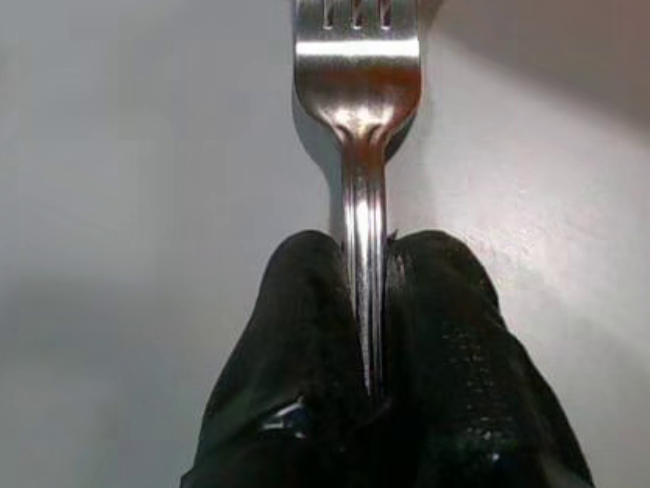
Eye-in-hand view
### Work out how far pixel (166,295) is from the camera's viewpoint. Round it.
~0.11 m

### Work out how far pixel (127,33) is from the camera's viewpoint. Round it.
~0.13 m

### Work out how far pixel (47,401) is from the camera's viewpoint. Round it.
~0.11 m

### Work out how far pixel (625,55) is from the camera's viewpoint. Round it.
~0.12 m

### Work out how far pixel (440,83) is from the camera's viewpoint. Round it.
~0.12 m

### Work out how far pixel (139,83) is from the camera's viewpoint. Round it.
~0.13 m

